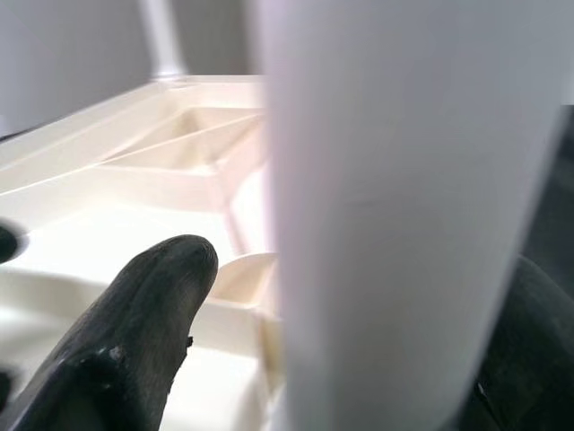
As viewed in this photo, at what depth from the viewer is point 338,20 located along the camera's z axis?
0.056 meters

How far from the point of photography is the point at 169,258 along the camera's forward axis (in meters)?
0.080

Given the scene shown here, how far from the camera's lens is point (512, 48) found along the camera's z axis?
51 mm

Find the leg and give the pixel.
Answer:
(395, 216)

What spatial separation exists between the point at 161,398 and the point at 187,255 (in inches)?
1.22

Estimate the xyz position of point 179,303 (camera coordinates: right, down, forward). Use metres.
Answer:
(-0.022, 0.019, 0.076)

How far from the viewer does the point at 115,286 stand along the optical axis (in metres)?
0.066

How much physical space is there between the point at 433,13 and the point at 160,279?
6.5 cm

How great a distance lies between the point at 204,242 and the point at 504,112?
0.240ft

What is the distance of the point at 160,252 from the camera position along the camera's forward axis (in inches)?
3.13

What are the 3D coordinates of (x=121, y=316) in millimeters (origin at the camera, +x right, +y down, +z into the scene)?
(-28, 18, 61)

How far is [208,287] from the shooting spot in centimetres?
9.7

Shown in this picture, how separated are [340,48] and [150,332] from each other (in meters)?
0.057

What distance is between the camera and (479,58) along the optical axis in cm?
5.2

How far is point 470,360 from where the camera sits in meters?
0.066
